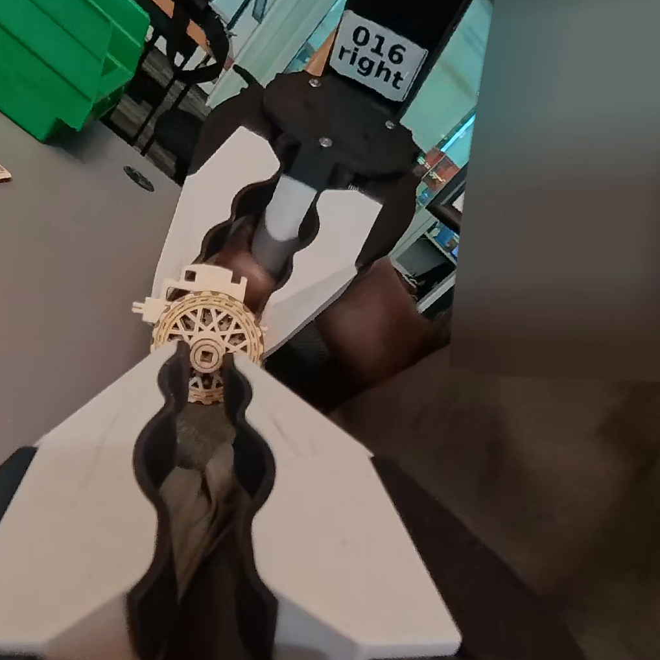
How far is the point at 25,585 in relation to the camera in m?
0.059

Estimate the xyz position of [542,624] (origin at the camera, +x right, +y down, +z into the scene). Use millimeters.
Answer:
(26, 38, 70)

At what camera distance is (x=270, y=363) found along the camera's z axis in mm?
386

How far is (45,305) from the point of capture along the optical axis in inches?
9.80

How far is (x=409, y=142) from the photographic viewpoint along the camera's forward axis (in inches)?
10.46

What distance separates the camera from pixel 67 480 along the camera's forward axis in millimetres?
78

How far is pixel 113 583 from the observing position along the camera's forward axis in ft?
0.203

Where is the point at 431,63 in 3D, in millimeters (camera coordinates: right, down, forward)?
(37, -108, 252)

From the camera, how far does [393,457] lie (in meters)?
0.287

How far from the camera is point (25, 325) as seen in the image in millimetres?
226

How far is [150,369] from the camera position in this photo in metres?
0.114
